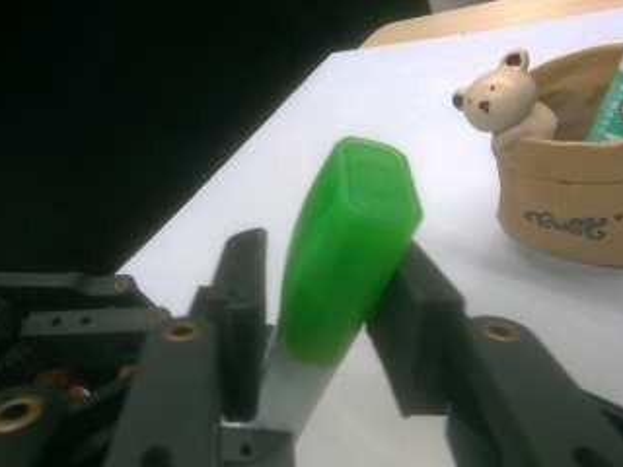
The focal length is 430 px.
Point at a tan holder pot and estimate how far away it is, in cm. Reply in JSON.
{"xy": [594, 199], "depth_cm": 16.9}
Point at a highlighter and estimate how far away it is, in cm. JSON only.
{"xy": [359, 216], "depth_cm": 6.0}
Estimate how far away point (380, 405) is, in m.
0.212
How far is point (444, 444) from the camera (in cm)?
18.4
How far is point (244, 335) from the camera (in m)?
0.067
